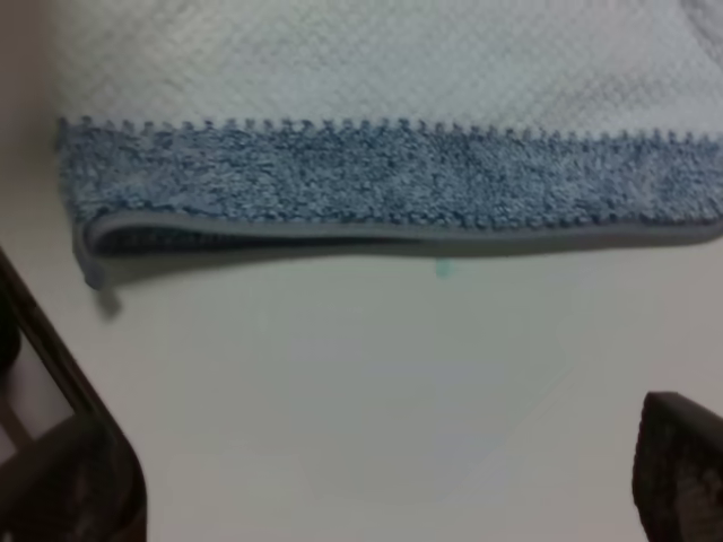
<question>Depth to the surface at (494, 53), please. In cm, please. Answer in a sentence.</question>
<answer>The depth is 32.1 cm.</answer>
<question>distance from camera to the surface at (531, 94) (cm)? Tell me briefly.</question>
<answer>Roughly 32.3 cm.</answer>
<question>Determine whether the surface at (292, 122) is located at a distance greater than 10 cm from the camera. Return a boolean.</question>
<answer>True</answer>
